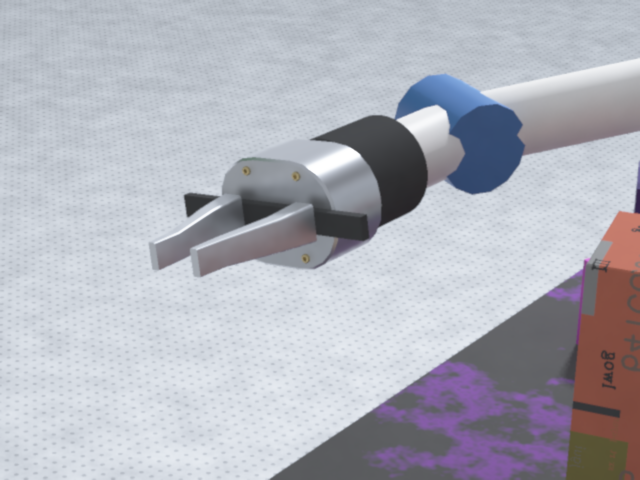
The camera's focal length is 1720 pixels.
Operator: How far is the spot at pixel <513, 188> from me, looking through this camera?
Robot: I'd say 3.35 meters.
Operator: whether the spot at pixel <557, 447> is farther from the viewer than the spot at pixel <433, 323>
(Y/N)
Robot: N.
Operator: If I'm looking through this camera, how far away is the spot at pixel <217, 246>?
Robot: Roughly 0.84 meters.
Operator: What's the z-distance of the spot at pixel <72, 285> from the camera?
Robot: Close to 2.89 meters.
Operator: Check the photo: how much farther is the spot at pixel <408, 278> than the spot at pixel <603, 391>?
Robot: Depth difference is 2.12 meters.
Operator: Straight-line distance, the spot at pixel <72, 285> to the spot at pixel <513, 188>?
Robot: That's roughly 0.94 meters.
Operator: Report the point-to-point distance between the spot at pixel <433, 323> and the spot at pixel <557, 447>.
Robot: I get 1.73 meters.
